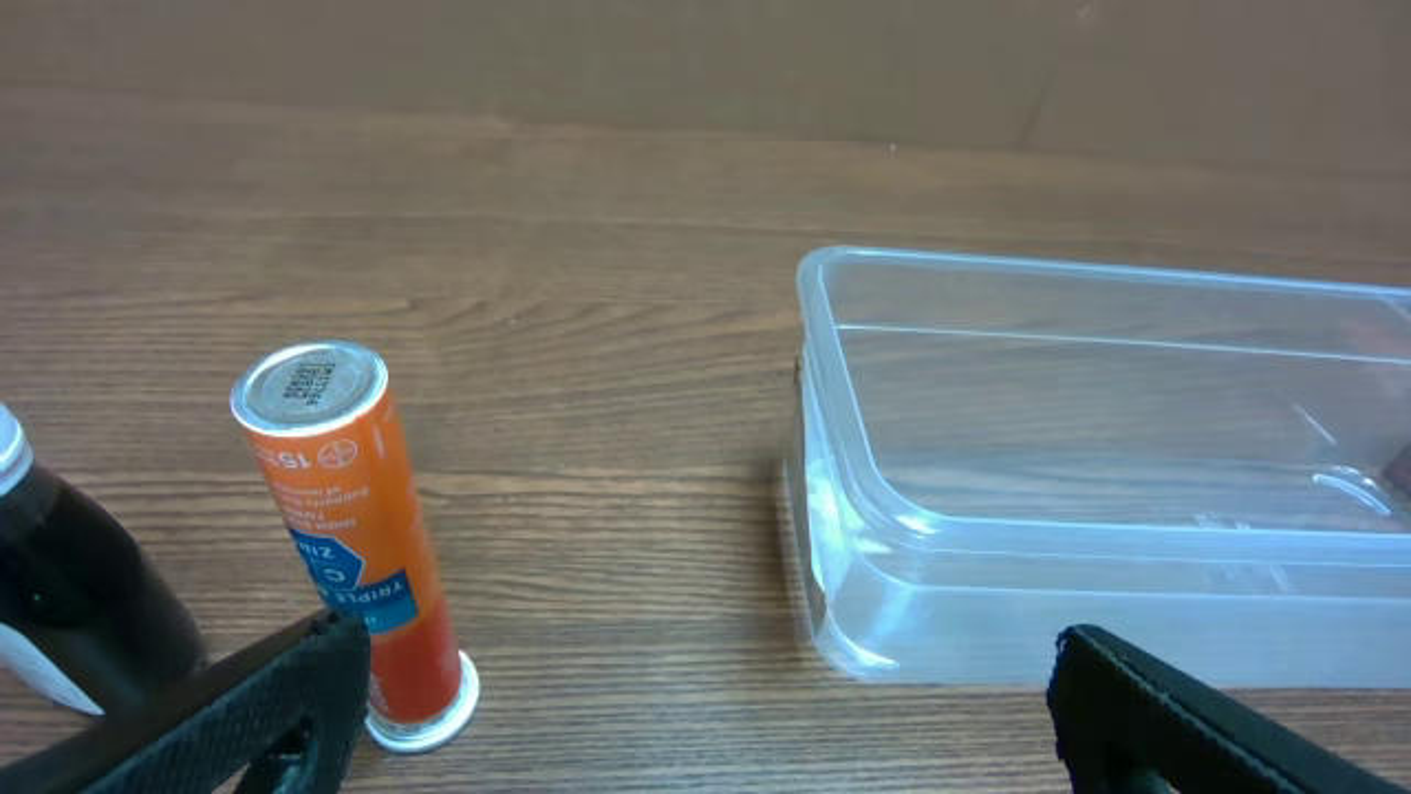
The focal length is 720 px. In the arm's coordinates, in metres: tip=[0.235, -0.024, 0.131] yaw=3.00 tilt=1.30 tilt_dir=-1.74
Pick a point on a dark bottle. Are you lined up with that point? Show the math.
Dark bottle: pixel (67, 596)
Where the gripper would land if lowered vertically: below the image
Offset right in the image ≈ -0.143 m
Offset up in the image ≈ 0.044 m
Image right, in the arm's axes = (cos(yaw), sin(yaw)) = (cos(3.00), sin(3.00)) = (-0.990, 0.141)
Image up, in the arm's axes = (-sin(yaw), cos(yaw)) = (-0.141, -0.990)
Move = offset right × image right + offset up × image up = -0.143 × (-0.990, 0.141) + 0.044 × (-0.141, -0.990) = (0.135, -0.064) m
Target = tip + move = (0.235, -0.024) + (0.135, -0.064) = (0.370, -0.088) m
Length of the move = √(0.135² + (-0.064)²) = 0.149 m
Lined up (within 0.02 m)? 0.149 ≥ 0.02, so no
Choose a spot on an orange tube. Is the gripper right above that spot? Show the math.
Orange tube: pixel (342, 530)
Where the gripper would land if lowered vertically: below the image
Offset right in the image ≈ -0.070 m
Offset up in the image ≈ 0.042 m
Image right, in the arm's axes = (cos(yaw), sin(yaw)) = (cos(3.00), sin(3.00)) = (-0.990, 0.141)
Image up, in the arm's axes = (-sin(yaw), cos(yaw)) = (-0.141, -0.990)
Move = offset right × image right + offset up × image up = -0.070 × (-0.990, 0.141) + 0.042 × (-0.141, -0.990) = (0.063, -0.051) m
Target = tip + move = (0.235, -0.024) + (0.063, -0.051) = (0.298, -0.075) m
Length of the move = √(0.063² + (-0.051)²) = 0.081 m
Lined up (within 0.02 m)? 0.081 ≥ 0.02, so no
